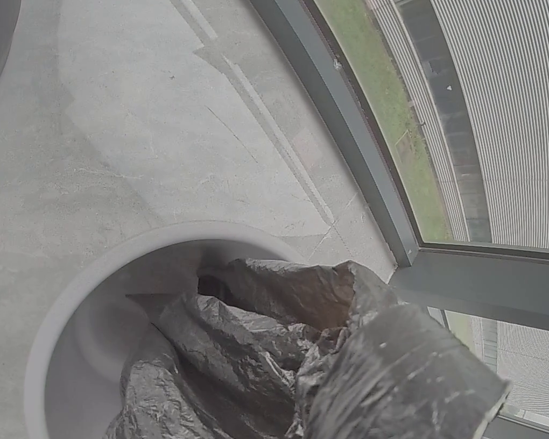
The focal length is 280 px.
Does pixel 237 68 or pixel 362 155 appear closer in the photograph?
pixel 237 68

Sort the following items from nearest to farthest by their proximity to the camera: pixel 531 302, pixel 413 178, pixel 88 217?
1. pixel 88 217
2. pixel 531 302
3. pixel 413 178

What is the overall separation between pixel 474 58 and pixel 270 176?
0.393 m

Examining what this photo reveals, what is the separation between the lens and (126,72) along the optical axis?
0.351 metres

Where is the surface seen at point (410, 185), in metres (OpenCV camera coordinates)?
(0.320, -0.092, 0.632)

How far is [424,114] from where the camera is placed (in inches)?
19.63

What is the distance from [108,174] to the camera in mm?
336

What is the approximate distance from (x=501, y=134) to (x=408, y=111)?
0.599 ft

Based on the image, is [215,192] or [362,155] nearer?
[215,192]

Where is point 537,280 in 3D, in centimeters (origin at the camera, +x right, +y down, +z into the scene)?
(56.6, 9.7, 43.3)

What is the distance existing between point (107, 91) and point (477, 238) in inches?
30.62

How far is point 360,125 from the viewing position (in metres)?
0.565

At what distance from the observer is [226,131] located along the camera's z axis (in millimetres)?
437

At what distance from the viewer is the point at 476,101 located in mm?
412

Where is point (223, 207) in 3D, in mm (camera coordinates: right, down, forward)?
(-77, -18, 428)

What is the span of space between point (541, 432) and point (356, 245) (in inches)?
71.90

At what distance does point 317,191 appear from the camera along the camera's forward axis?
548 millimetres

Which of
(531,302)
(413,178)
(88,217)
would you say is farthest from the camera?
(413,178)

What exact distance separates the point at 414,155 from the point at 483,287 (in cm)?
33.8

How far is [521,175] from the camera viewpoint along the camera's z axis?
16.49 inches

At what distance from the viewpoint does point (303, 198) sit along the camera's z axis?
1.726 ft

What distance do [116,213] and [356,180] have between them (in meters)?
0.477
